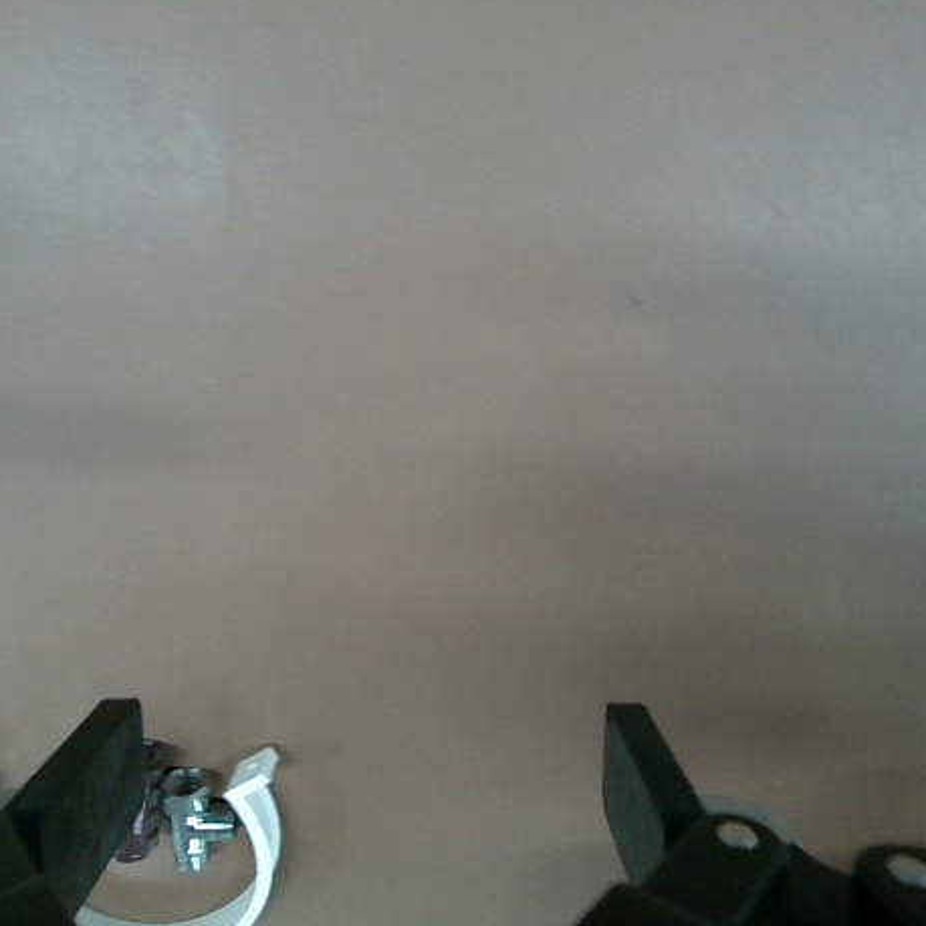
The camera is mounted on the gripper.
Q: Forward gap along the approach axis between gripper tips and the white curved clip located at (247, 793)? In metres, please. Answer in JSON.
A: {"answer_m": 0.247}
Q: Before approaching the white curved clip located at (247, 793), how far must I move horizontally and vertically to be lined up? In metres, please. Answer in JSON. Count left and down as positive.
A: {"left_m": 0.085, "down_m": 0.147}
